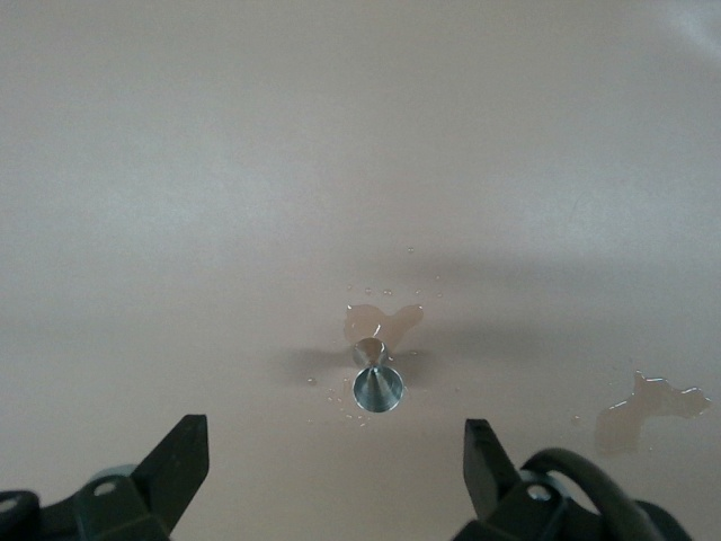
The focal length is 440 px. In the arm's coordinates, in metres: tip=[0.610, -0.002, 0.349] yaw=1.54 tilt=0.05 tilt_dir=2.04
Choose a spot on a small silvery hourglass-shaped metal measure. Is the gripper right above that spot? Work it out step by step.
Small silvery hourglass-shaped metal measure: at (379, 383)
Spot straight below the gripper: (341, 309)
Gap right in the image ~ 0.036 m
Gap up in the image ~ -0.059 m
Image right, in the arm's axes = (cos(yaw), sin(yaw)) = (cos(1.54), sin(1.54)) = (0.031, 1.000)
Image up, in the arm's axes = (-sin(yaw), cos(yaw)) = (-1.000, 0.031)
Move = gap right * image right + gap up * image up = 0.036 * (0.031, 1.000) + (-0.059) * (-1.000, 0.031) = (0.060, 0.034) m
Goal = tip + move = (0.610, -0.002) + (0.060, 0.034) = (0.670, 0.032) m
Distance to move = sqrt(0.060**2 + 0.034**2) = 0.069 m
Lined up (within 0.02 m)? 0.069 >= 0.02, so no
